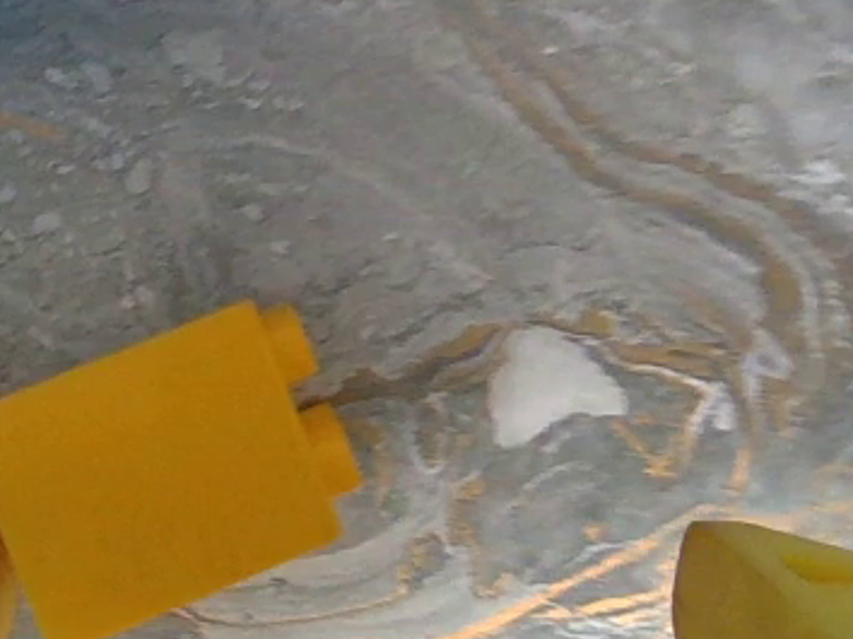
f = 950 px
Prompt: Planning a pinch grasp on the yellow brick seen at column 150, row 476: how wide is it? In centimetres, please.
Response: 3.1 centimetres

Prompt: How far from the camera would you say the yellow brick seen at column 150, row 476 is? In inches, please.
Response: 4.5 inches

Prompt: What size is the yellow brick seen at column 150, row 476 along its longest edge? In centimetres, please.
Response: 4.5 centimetres

